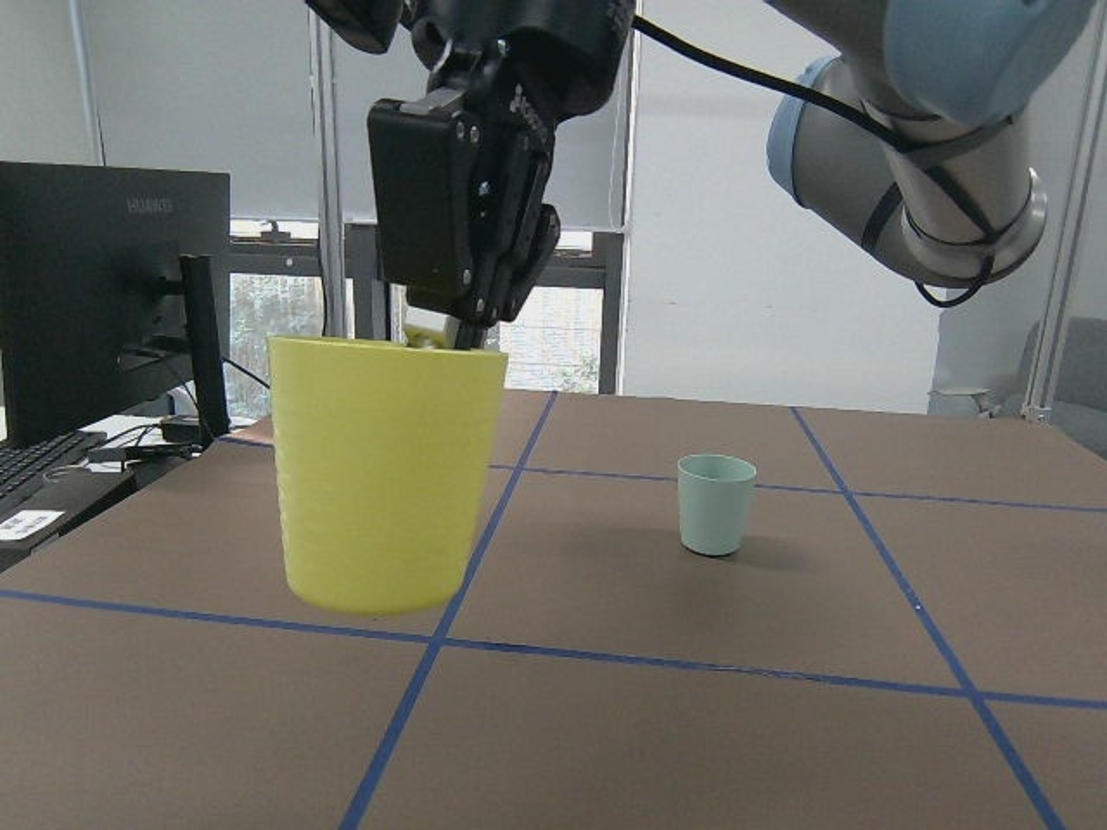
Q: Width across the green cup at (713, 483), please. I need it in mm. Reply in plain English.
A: The green cup at (713, 483) is roughly 66 mm across.
